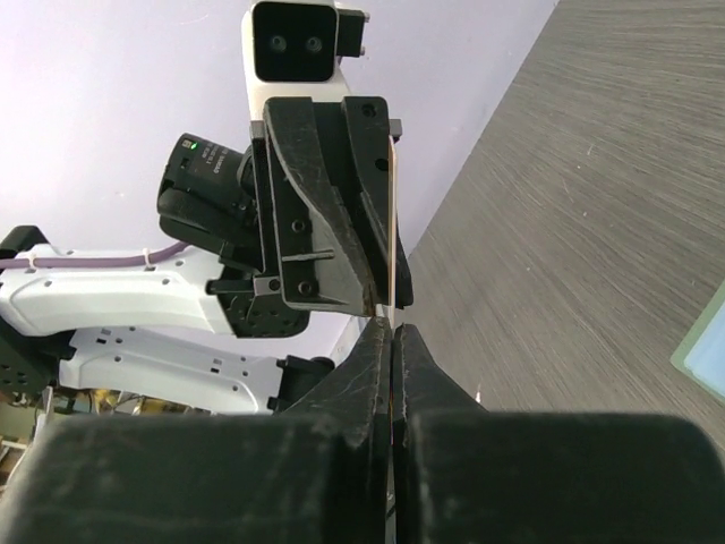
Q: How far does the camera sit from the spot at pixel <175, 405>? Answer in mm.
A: 497 millimetres.
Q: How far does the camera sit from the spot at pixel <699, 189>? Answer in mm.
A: 297 millimetres.
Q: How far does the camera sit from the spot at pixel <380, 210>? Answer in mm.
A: 207 millimetres.
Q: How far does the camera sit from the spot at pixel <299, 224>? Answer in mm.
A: 222 millimetres.
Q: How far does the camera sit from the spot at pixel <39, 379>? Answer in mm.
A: 436 millimetres.
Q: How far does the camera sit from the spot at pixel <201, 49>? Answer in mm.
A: 645 millimetres.
